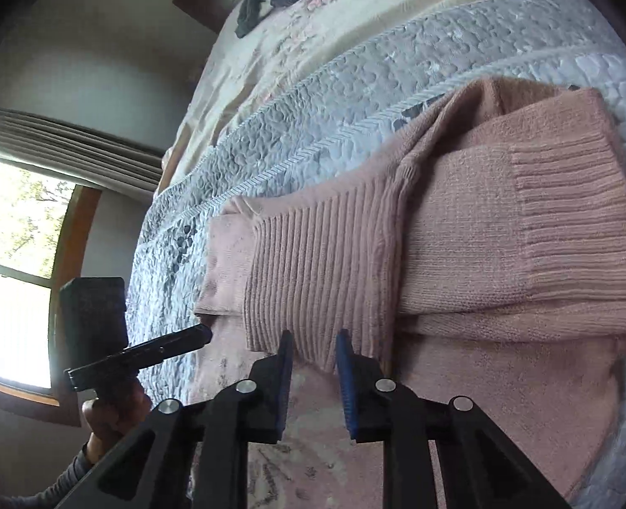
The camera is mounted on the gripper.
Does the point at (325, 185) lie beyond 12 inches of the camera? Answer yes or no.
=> no
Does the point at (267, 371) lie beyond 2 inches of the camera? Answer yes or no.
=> yes
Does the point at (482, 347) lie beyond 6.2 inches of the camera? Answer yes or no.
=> no
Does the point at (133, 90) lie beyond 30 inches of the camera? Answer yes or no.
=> yes
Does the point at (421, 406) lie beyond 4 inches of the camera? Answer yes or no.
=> no
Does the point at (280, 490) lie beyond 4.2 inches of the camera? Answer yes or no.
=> yes
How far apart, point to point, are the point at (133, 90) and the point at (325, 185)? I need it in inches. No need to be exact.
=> 74 inches
